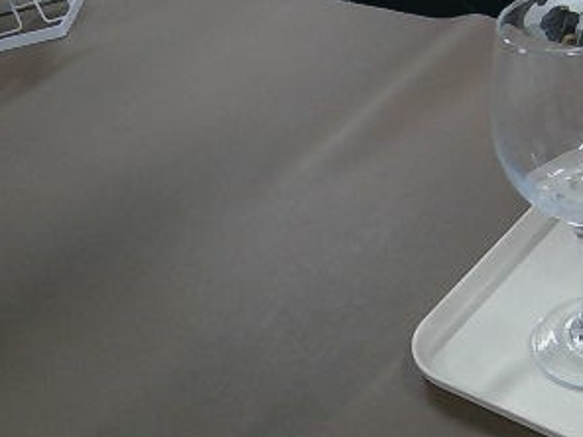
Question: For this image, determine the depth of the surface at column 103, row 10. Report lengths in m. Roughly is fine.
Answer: 1.11 m

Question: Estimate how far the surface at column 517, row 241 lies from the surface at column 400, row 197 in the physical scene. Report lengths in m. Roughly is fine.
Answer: 0.10 m

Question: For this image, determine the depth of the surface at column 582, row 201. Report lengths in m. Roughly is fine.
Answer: 0.41 m

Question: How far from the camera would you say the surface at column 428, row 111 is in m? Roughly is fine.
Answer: 0.73 m

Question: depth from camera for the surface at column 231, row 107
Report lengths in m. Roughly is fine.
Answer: 0.83 m

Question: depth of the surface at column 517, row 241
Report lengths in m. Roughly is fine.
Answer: 0.57 m

